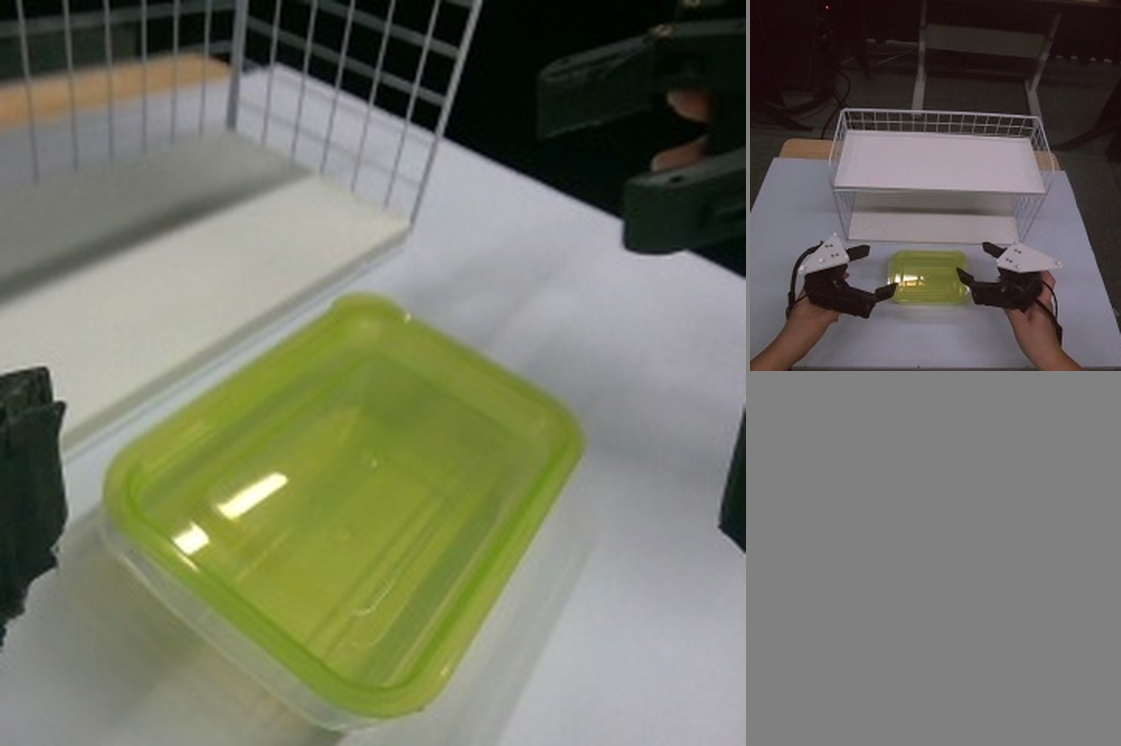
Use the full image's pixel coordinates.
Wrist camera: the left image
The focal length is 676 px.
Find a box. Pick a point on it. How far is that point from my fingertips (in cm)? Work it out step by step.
Where the fingertips would meet: pixel (391, 411), depth ≈ 11.2 cm
Box: pixel (340, 502), depth ≈ 26.4 cm
Ahead = object depth − fingertip depth = 26.4 − 11.2 = 15.2 cm
Right of the fingertips ≈ -0.5 cm
Down from the fingertips ≈ 4.4 cm
Total distance = √(ahead² + right² + down²) = √(15.2² + (-0.5)² + 4.4²) = 15.8 cm
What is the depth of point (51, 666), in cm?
19.7
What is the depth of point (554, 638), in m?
0.24
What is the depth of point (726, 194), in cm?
19.0
